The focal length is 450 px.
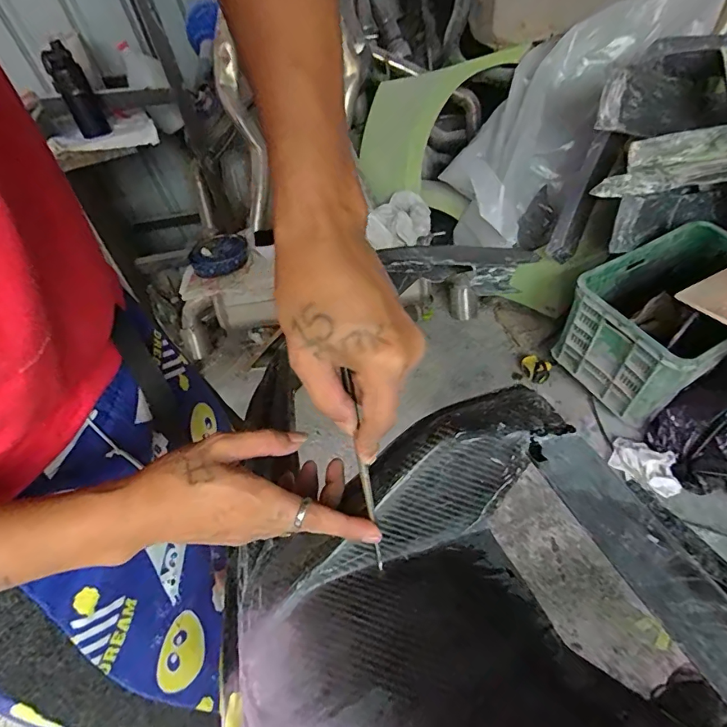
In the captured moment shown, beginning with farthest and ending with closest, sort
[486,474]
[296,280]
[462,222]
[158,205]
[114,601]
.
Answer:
[158,205] → [462,222] → [114,601] → [486,474] → [296,280]

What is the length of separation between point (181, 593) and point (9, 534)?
25.0 cm

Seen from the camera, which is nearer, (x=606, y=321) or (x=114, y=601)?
(x=114, y=601)

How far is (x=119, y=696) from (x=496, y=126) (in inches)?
74.47

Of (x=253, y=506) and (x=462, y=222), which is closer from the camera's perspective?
(x=253, y=506)

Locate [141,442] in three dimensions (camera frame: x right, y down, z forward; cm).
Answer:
(-21.5, 7.7, 43.2)

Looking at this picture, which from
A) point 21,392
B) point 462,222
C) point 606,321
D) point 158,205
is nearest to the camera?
point 21,392

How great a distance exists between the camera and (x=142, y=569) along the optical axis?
436 millimetres

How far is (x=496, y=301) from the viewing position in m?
1.808

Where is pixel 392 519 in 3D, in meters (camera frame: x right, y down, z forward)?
(0.021, 0.113, 0.321)

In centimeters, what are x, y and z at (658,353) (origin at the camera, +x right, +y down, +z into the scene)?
(69.7, -2.5, 105.4)

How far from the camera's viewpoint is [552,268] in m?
1.632

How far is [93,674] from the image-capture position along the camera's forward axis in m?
0.383

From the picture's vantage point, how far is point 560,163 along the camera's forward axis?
1.663 metres

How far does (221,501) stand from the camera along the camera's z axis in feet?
0.966

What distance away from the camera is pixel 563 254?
150.2cm

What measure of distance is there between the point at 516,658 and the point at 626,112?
1.444m

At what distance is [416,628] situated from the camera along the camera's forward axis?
29.0 centimetres

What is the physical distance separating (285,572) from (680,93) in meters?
1.758

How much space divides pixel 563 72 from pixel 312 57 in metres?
1.911

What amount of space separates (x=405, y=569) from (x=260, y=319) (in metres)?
1.297

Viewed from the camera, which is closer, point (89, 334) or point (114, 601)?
point (89, 334)

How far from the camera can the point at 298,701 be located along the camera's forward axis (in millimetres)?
269
